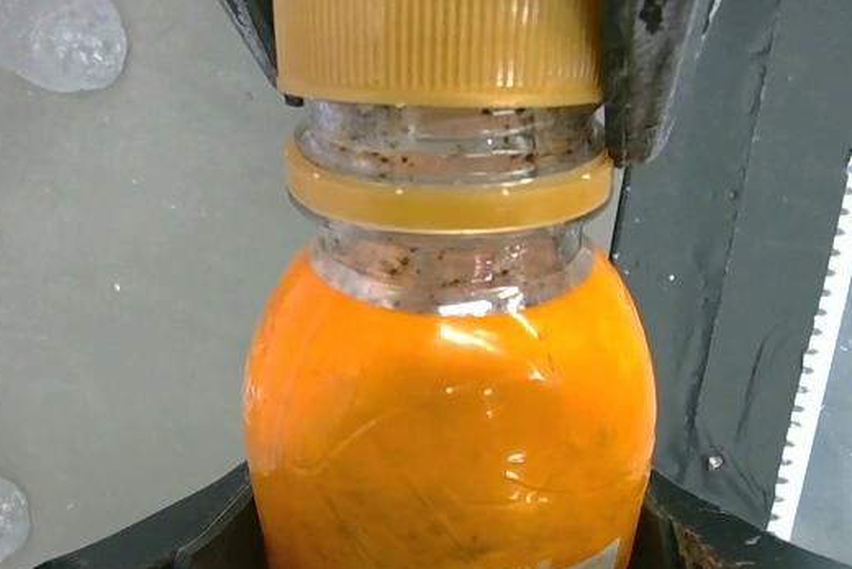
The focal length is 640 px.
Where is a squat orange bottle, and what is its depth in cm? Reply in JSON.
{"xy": [451, 373], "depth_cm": 7.1}
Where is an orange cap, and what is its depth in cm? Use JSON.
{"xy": [413, 38], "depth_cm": 5.8}
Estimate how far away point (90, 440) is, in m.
0.398
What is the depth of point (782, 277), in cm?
34.8
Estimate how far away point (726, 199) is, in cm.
34.6
